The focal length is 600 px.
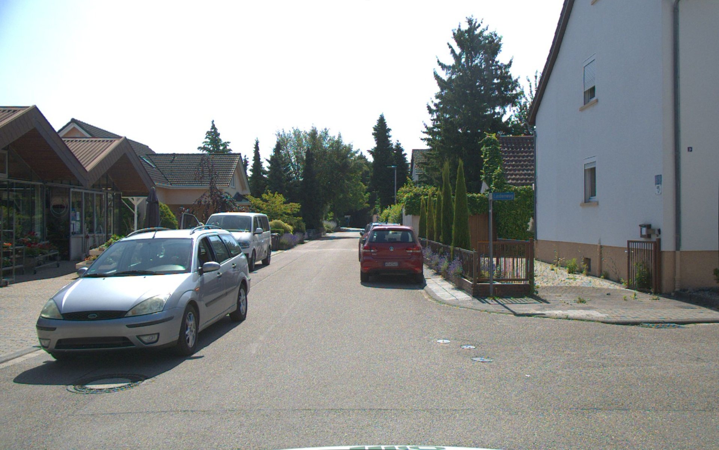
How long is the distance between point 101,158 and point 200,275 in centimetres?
1570

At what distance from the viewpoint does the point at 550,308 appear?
37.1ft

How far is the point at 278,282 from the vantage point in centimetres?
1643

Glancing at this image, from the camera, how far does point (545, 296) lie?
42.0 ft

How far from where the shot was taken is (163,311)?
7.10 m

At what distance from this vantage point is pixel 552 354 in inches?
286

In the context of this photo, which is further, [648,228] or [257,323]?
[648,228]

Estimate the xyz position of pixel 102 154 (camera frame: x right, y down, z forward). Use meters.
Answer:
(-9.68, -2.35, 22.25)

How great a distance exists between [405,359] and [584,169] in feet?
41.1

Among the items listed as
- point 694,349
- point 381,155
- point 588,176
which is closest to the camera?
point 694,349

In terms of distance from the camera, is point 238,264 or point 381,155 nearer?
point 238,264

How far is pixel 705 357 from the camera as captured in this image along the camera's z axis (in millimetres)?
7201

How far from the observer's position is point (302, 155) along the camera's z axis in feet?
217

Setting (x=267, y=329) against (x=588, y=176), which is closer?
(x=267, y=329)

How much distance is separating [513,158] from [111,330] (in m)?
24.6

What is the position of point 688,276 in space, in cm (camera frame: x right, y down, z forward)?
(696, 114, 1302)

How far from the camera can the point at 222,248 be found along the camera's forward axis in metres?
9.30

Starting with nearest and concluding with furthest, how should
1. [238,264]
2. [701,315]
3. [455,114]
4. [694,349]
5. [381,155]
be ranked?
[694,349] < [238,264] < [701,315] < [455,114] < [381,155]

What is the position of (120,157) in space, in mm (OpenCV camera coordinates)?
(-9337, -2303, 22989)

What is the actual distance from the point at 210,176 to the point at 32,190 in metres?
16.0

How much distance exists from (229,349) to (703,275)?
1050cm

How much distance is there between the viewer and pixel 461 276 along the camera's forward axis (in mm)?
14690

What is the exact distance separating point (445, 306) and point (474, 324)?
2.08 metres
